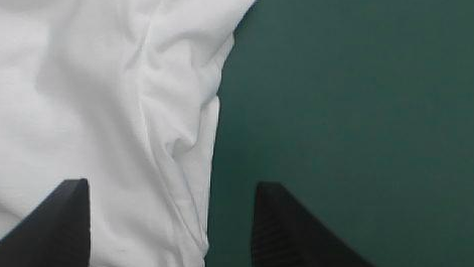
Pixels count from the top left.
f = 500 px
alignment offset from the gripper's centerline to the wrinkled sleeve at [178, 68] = right by 0.2 in, then down by 1.0 in
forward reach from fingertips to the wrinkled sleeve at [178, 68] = 7.5 in
